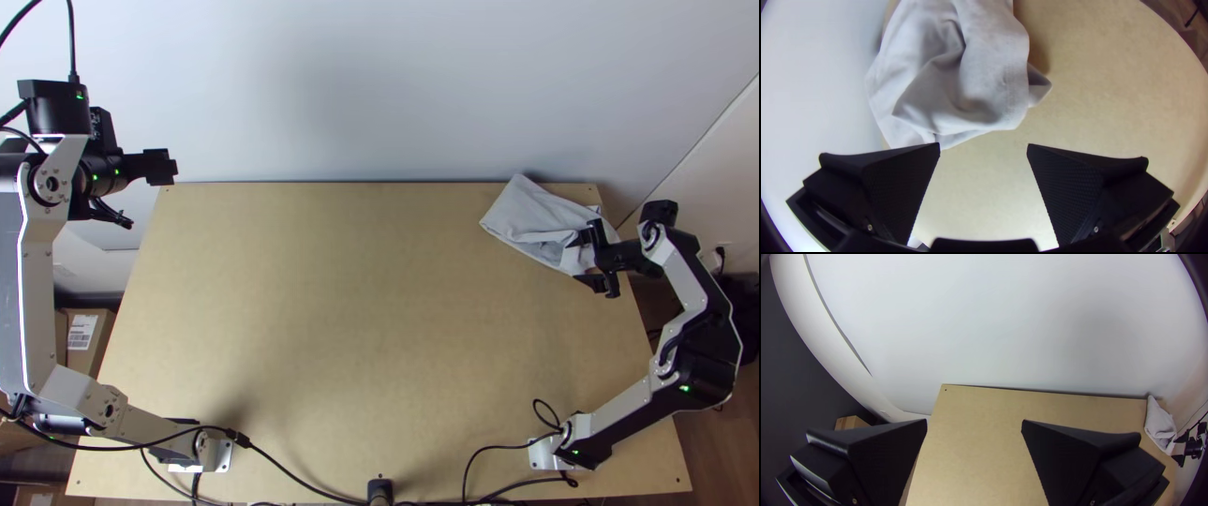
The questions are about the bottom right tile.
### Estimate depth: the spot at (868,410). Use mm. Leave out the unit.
1223

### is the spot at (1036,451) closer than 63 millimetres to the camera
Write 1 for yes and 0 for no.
0

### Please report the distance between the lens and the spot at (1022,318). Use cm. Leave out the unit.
36.2

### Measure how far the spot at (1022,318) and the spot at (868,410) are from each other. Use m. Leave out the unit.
1.437

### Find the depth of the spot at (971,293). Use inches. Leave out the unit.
13.1

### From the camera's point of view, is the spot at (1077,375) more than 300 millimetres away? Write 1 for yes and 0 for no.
1

